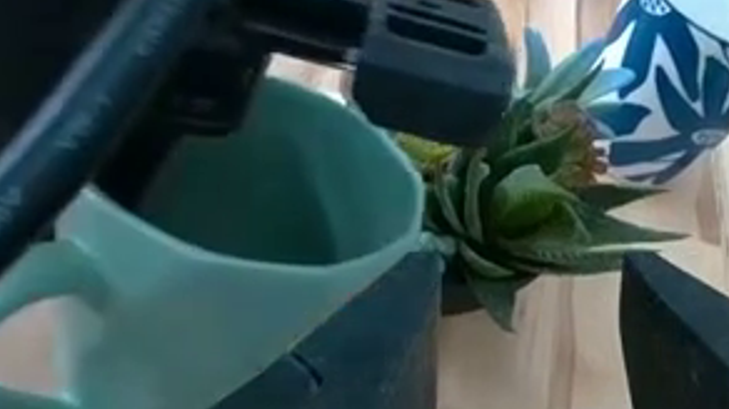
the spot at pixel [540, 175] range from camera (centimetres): 24.9
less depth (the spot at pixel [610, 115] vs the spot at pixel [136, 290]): spot at pixel [136, 290]
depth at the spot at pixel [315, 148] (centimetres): 22.7
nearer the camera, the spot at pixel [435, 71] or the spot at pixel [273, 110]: spot at pixel [435, 71]
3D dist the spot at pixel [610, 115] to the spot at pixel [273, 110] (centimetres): 21.7
